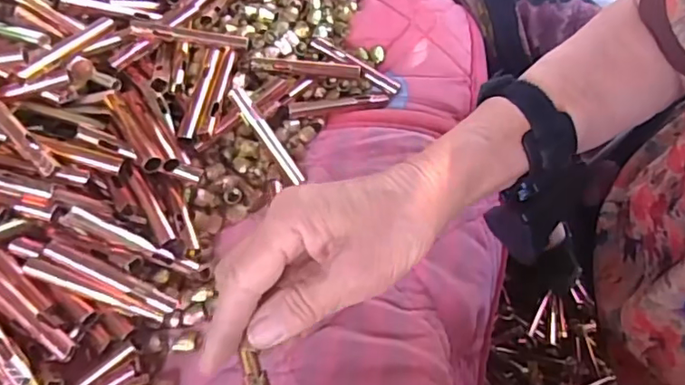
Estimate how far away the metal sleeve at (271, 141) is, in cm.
39.9
